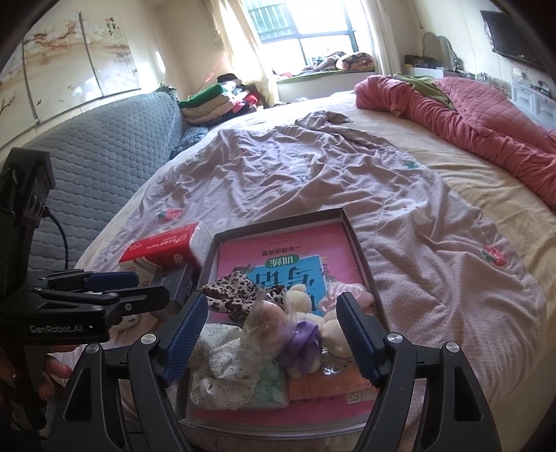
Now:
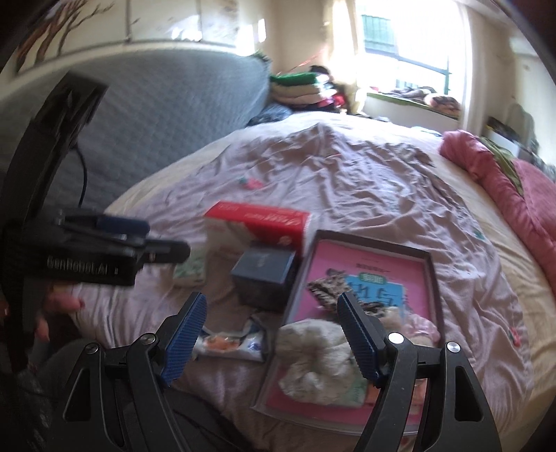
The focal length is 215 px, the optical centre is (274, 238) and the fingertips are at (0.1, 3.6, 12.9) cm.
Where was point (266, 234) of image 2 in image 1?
[163, 259]
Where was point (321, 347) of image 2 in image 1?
[206, 351]
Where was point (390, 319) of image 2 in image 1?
[293, 300]
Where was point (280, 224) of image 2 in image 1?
[170, 244]
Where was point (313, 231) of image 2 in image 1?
[211, 237]
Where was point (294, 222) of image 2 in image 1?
[182, 237]
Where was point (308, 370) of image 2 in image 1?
[204, 377]
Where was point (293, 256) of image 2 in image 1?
[184, 271]
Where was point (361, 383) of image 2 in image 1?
[271, 380]
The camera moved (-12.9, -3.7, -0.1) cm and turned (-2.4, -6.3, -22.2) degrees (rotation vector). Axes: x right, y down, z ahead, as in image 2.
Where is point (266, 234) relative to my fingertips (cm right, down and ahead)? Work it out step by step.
Same point in image 1: (163, 259)
Lens distortion: too large to triangulate
Depth ≈ 33.1 cm
Right of the camera = (x − centre x) × depth ÷ focal length = (266 − 274) × 33.1 ÷ 215 = -1.2 cm
Down from the camera = (y − centre y) × depth ÷ focal length = (234 − 238) × 33.1 ÷ 215 = -0.6 cm
Offset = (right, down, depth) − fingertips = (-1.2, -0.6, 33.1) − (0.1, 3.6, 12.9) = (-1.3, -4.2, 20.2) cm
Is that point where the fingertips would close? no
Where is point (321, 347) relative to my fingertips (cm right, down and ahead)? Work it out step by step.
Same point in image 1: (206, 351)
Lens distortion: too large to triangulate
Depth ≈ 19.2 cm
Right of the camera ≈ 4.8 cm
Down from the camera ≈ 11.0 cm
Offset = (right, down, depth) − fingertips = (4.8, 11.0, 19.2) − (0.1, 3.6, 12.9) = (4.7, 7.4, 6.3) cm
Is that point where the fingertips would close? no
